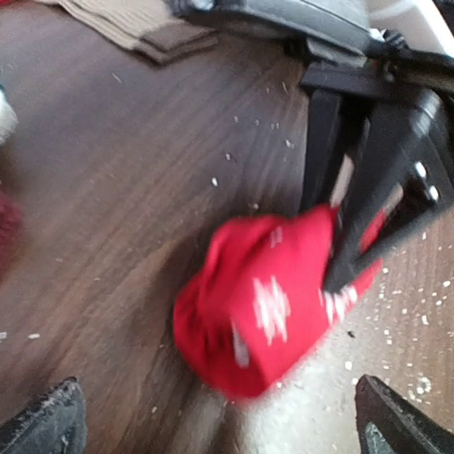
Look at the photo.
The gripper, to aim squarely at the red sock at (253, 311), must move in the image up.
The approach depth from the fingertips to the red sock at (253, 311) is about 0.011 m.
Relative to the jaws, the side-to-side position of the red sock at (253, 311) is 0.010 m right.
